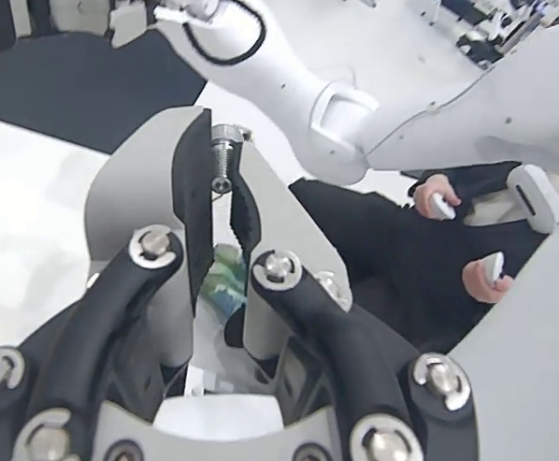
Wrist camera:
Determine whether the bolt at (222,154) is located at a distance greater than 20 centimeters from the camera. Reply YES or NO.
NO
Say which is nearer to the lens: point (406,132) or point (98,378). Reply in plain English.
For point (406,132) versus point (98,378), closer to the camera is point (98,378).
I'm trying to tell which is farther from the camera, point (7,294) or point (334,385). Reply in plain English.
Of point (7,294) and point (334,385), the camera is farther from point (7,294).
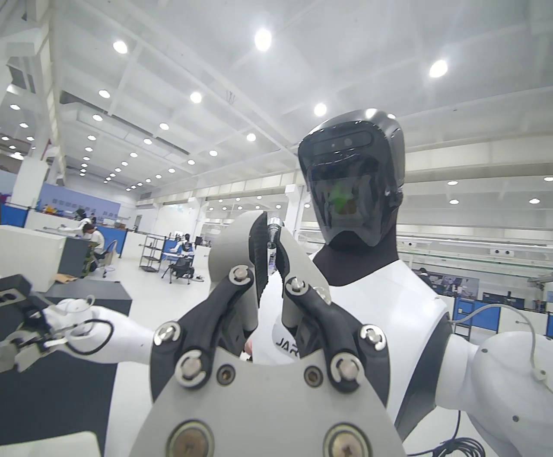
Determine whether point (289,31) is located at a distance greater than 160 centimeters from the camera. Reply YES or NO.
YES
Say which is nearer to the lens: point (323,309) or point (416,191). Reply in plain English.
For point (323,309) versus point (416,191), closer to the camera is point (323,309).
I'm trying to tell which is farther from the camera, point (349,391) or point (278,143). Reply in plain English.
Of point (349,391) and point (278,143), the camera is farther from point (278,143).
